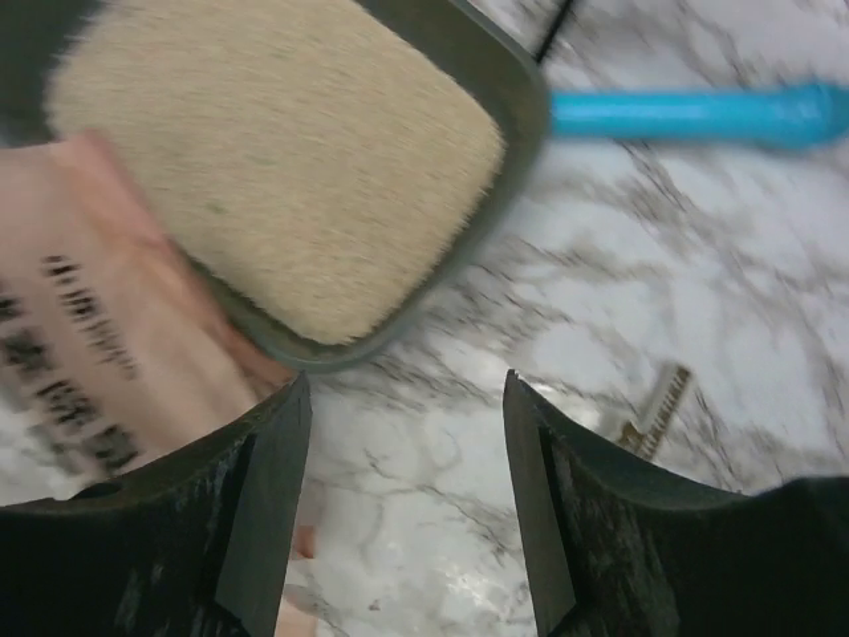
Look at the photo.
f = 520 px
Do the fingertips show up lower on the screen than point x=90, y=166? Yes.
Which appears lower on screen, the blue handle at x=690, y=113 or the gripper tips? The gripper tips.
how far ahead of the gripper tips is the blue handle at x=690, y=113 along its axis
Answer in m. Around 0.26 m.
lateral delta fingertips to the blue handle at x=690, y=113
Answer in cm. Right by 19 cm.
